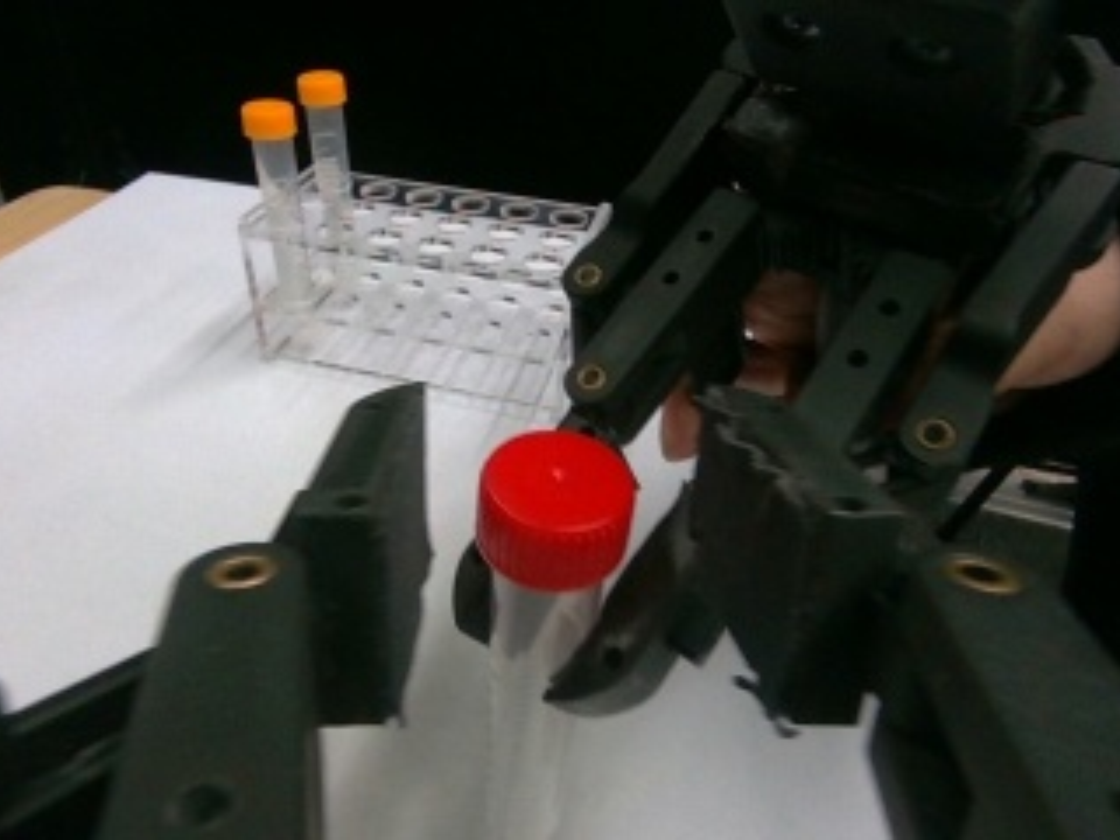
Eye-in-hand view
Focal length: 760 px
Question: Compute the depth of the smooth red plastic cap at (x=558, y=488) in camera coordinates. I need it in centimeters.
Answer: 10.0

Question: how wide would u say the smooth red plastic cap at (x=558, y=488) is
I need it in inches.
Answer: 0.8

